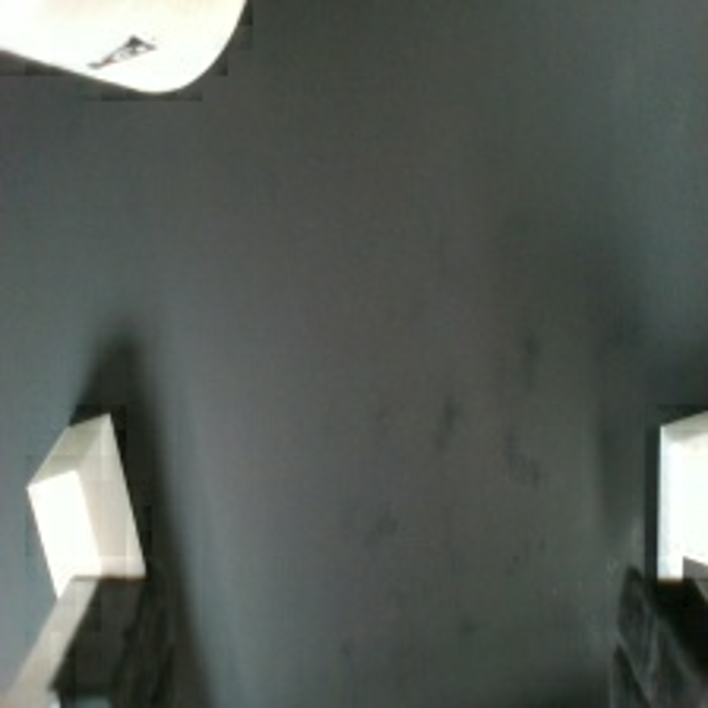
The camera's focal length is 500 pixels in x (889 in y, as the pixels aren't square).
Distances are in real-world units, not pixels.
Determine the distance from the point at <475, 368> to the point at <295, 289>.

Somewhere around 83 millimetres.

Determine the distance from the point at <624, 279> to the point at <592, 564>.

Somewhere around 81 millimetres.

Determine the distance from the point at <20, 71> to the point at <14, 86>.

Somewhere around 5 millimetres.

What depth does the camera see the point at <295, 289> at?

It's roughly 214 millimetres from the lens.

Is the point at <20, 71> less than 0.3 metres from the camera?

yes

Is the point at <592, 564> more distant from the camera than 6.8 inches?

yes

